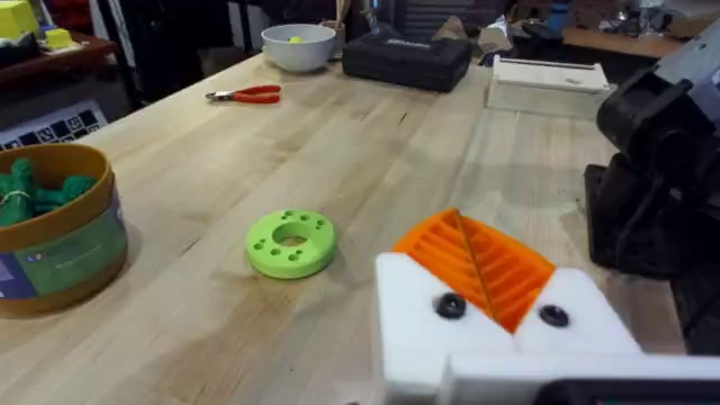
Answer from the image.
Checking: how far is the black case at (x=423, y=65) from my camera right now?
76.1 centimeters
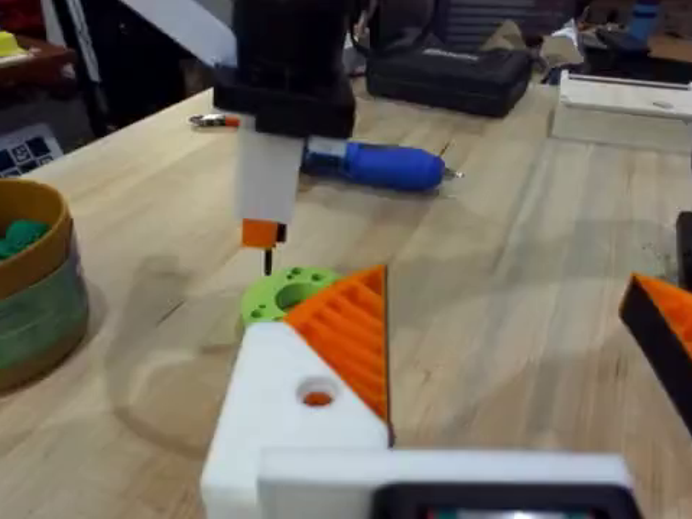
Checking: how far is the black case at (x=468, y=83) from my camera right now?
76.2 centimeters
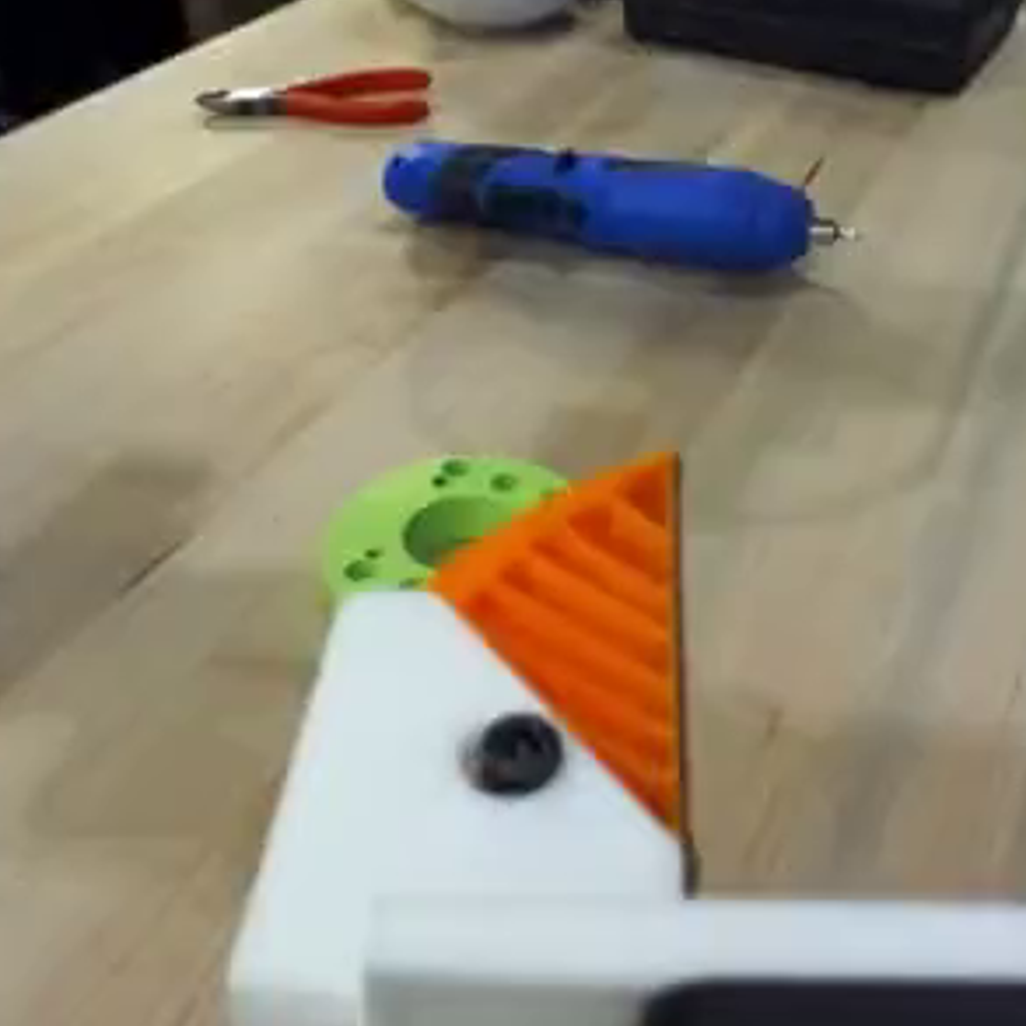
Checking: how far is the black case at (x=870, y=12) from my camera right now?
76.4 centimeters
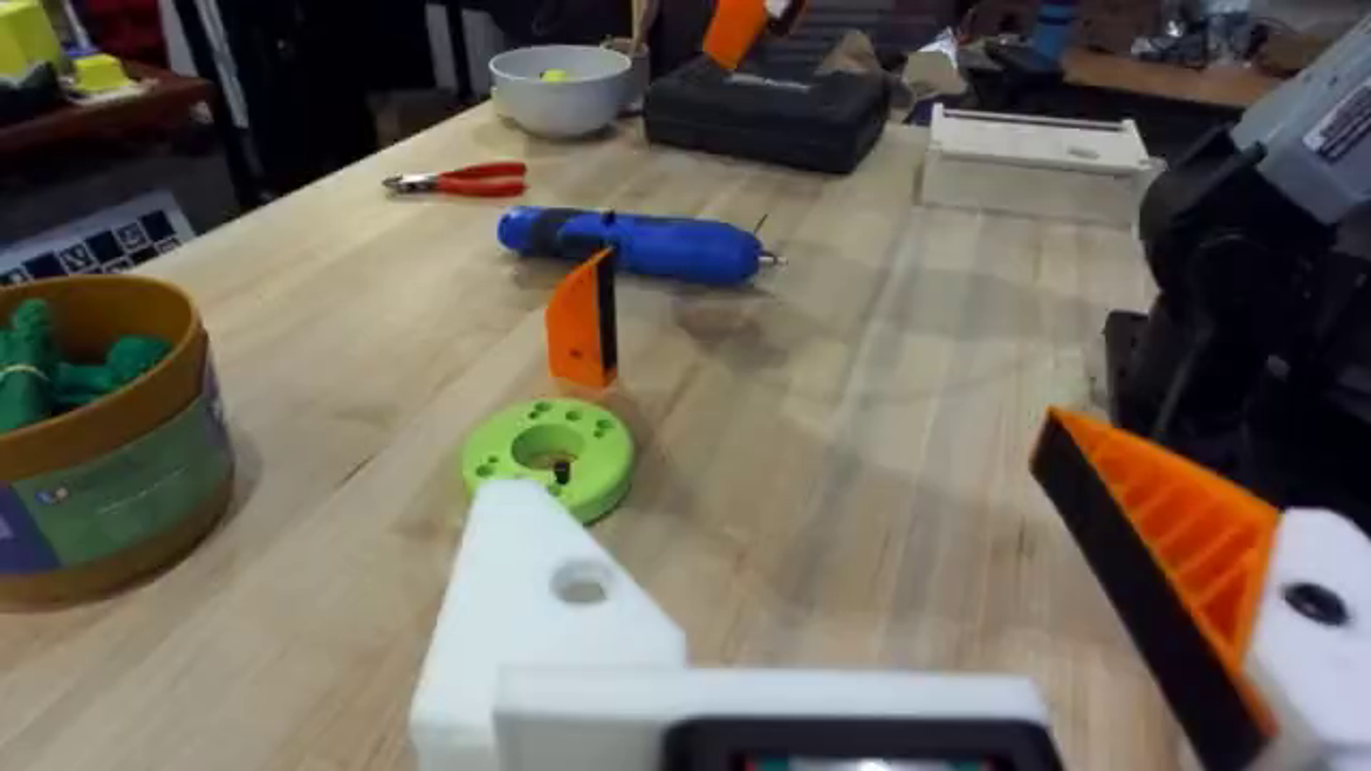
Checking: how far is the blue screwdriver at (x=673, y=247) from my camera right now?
56.9 centimeters
